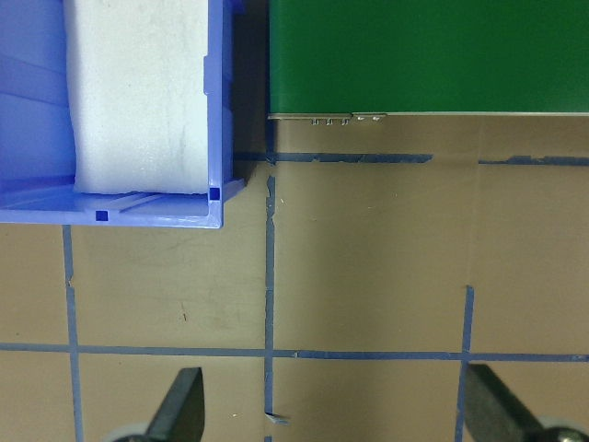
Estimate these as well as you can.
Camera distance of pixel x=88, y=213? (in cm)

35.9 centimetres

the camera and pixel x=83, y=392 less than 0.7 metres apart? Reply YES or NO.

YES

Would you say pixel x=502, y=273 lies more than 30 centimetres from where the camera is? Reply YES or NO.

YES

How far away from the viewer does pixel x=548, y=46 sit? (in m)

0.402 metres

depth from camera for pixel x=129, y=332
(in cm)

52.2 centimetres

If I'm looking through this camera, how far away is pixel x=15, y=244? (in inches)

19.9 inches

